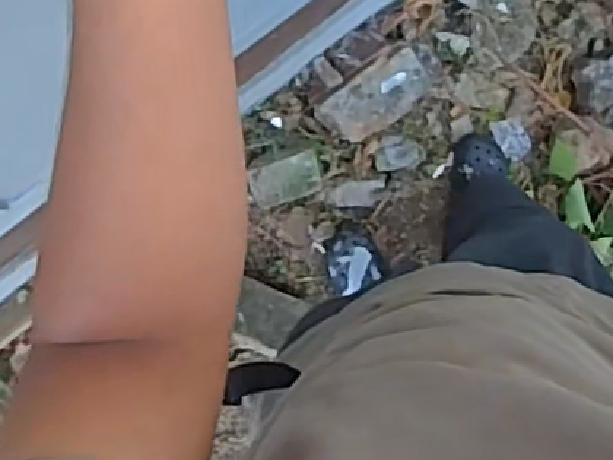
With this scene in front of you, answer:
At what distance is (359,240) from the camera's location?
156.9 centimetres

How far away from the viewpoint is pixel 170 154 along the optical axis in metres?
0.350

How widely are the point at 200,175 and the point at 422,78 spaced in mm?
1162

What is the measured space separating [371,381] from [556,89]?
1.238 metres

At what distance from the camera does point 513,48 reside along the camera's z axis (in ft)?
4.877

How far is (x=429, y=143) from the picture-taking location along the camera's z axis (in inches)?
60.66

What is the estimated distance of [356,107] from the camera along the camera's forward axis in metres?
1.447

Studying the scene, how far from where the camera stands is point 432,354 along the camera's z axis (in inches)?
18.09

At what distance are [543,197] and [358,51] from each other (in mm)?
463

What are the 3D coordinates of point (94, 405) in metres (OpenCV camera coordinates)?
(-0.090, 0.077, 0.391)

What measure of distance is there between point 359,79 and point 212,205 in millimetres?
1104

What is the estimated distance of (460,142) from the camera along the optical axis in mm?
1553

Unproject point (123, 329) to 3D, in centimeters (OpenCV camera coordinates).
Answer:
(-7.8, 4.3, 38.8)

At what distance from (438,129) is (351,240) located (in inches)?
10.62

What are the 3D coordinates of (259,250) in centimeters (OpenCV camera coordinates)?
(-7.8, 3.5, 155.4)

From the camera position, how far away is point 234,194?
39.0 centimetres

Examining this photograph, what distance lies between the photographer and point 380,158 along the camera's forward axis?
4.984 ft
